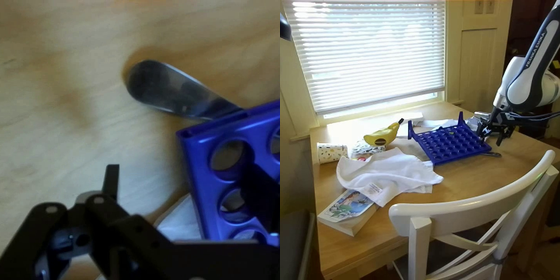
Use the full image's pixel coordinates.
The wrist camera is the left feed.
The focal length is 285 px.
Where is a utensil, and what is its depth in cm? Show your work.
Position in the image: (177, 91)
Opposite edges: (175, 114), (193, 78)
Apparent size = sqrt((193 - 175)^2 + (114 - 78)^2) = 40 px
Actual size ≈ 2.3 cm
Distance = focal length * actual size / apparent size = 285 * 2.3 / 40 = 16.4 cm
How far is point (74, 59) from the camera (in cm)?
14.7
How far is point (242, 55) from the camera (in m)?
0.162
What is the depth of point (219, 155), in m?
0.182
